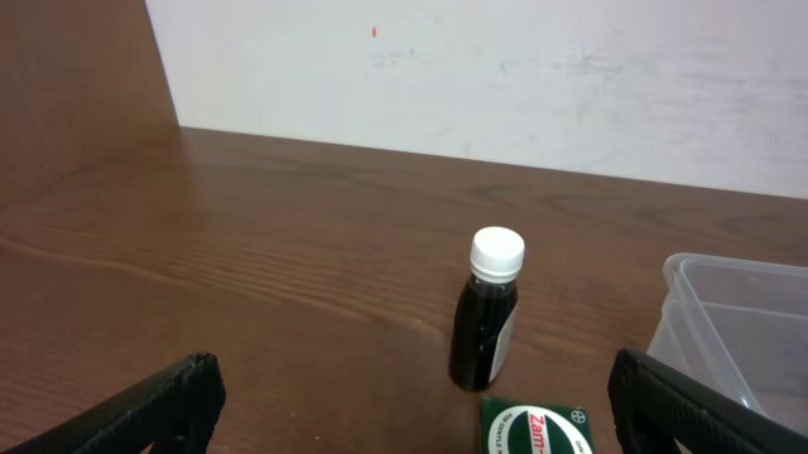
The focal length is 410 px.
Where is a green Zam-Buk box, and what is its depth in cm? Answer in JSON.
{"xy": [523, 429], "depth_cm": 22.6}
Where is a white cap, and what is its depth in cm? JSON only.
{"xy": [498, 246], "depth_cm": 22.9}
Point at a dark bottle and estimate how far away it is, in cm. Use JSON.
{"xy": [489, 298], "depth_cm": 23.8}
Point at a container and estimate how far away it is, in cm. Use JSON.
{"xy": [759, 370], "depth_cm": 27.8}
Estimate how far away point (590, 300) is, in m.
0.357
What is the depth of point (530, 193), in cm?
52.3
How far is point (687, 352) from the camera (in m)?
0.217
